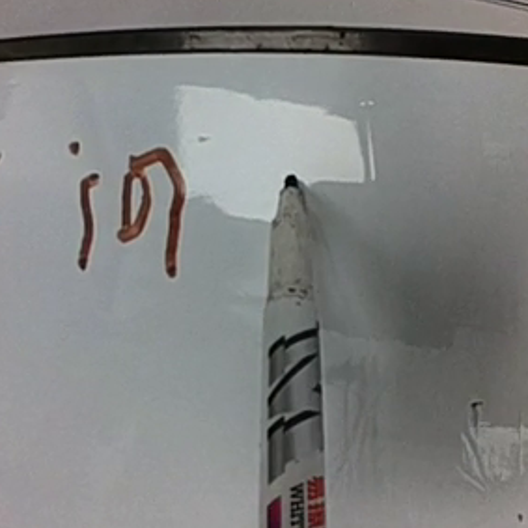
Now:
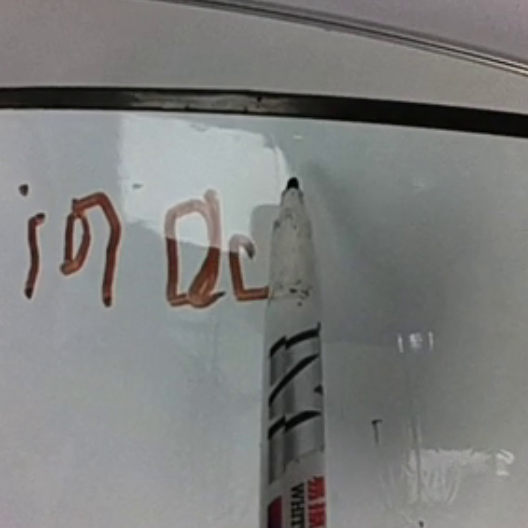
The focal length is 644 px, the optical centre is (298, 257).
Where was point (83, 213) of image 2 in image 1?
[142, 172]
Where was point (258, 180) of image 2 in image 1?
[339, 127]
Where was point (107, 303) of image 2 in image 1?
[171, 273]
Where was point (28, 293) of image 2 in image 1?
[82, 264]
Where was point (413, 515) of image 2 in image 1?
[511, 508]
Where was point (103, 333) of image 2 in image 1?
[166, 306]
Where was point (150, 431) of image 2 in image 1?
[219, 415]
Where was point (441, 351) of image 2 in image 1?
out of view
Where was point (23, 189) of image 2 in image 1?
[73, 147]
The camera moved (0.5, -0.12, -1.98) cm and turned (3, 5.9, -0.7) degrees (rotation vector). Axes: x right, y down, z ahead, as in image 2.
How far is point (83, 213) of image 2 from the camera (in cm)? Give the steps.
In image 1: (142, 172)
Lens distortion: too large to triangulate
Depth ~ 15.8 cm
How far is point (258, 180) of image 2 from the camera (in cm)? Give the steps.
In image 1: (339, 127)
Lens distortion: small
With the camera's turn undone = (339, 127) rotated by (-3, -5.9, 0.7) degrees = (274, 162)
Shift in y = 162 - 180 = -18 px
Pixels from centre = 162 - 257 = -95 px
Depth = (focal length * move down - pixels from centre * move ahead) / shift = (644 * (-0.12) - (-95) * (-1.98)) / (-18) = (-77.28 - 188.1) / (-18) = -265.38 / (-18) = 14.7 cm
